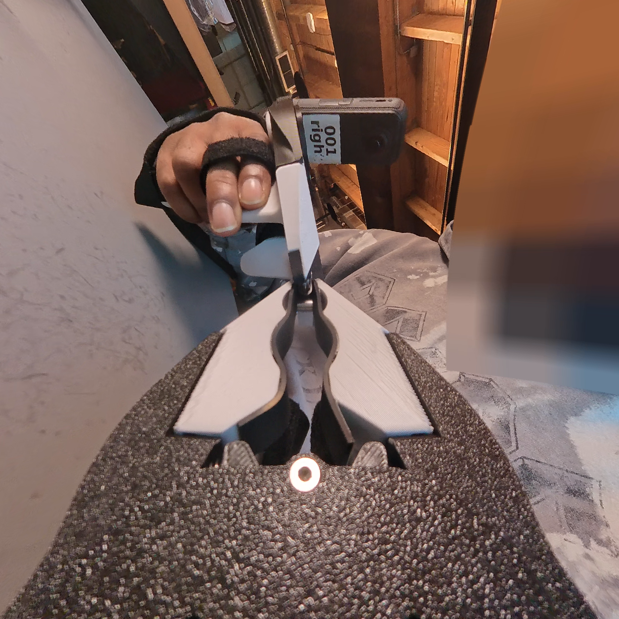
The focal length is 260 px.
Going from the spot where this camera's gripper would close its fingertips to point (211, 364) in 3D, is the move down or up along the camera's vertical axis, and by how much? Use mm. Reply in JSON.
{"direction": "down", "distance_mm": 32}

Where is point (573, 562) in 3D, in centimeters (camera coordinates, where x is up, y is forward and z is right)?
(-16.0, 16.5, 16.7)

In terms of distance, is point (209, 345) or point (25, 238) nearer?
point (209, 345)

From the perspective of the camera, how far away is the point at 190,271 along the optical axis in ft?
0.868

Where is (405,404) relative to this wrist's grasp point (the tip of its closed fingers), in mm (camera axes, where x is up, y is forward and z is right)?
(-40, -82, 26)

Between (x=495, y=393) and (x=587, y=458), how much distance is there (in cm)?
6.9

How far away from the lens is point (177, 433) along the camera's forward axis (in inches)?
2.51

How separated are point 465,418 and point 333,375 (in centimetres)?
3.6

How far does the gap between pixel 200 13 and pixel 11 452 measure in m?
0.698

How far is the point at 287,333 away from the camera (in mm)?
105

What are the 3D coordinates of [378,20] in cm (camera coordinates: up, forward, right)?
(319.5, 287.0, 76.8)

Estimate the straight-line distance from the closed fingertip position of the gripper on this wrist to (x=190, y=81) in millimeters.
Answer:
629

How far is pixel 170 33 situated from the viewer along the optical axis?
445 mm

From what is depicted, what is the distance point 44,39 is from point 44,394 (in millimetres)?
321

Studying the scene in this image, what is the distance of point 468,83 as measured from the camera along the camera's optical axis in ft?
8.162

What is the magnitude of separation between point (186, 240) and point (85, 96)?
0.484ft

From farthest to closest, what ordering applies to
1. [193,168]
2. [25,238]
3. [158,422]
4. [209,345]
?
[193,168]
[25,238]
[209,345]
[158,422]

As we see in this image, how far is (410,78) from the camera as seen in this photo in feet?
11.341

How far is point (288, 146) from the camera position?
0.142 meters

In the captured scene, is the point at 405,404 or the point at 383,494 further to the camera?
the point at 405,404

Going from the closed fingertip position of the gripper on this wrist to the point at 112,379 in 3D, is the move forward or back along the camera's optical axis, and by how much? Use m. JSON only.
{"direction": "back", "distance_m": 0.031}

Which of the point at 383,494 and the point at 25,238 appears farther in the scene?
the point at 25,238

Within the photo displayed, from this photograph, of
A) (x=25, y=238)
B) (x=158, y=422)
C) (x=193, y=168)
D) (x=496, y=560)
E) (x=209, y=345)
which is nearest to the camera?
(x=496, y=560)

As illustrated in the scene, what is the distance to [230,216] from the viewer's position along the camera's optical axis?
136 mm

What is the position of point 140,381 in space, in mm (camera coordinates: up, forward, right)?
(-38, 137, -89)

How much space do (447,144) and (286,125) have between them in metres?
4.460

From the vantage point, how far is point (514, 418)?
0.713ft
